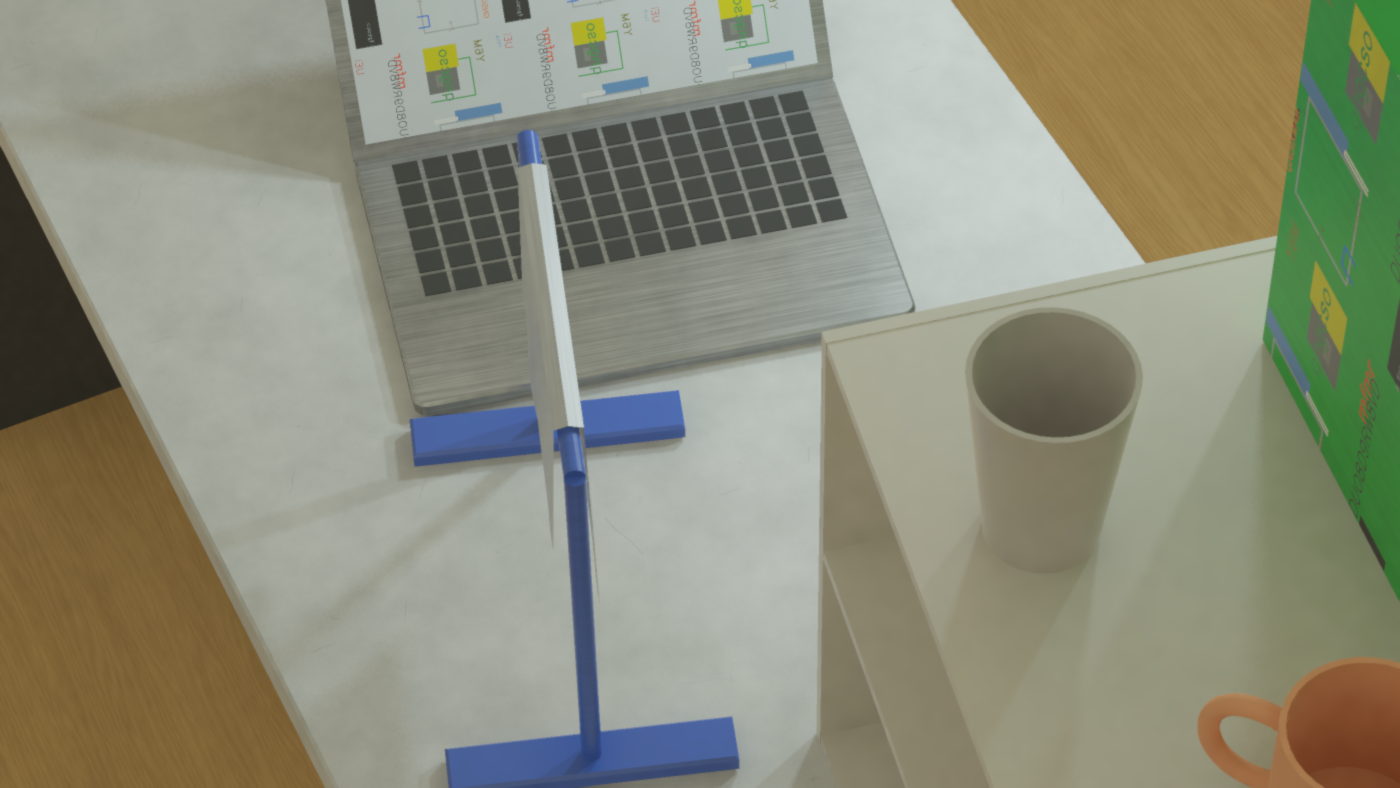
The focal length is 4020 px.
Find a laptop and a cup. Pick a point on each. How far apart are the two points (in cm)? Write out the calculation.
Laptop: pixel (646, 177), depth ≈ 248.5 cm
Cup: pixel (1054, 397), depth ≈ 186.4 cm
Difference in the image plane ≈ 23.9 cm
Depth difference = 248.5 − 186.4 = 62.1 cm
Straight-line distance = √(difference in the image plane² + depth difference²) = √(23.9² + 62.1²) = 66.5 cm
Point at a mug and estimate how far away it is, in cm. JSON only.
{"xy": [1319, 729], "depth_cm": 176.7}
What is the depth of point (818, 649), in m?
2.166
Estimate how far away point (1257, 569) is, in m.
1.871
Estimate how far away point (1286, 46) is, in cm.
354.7
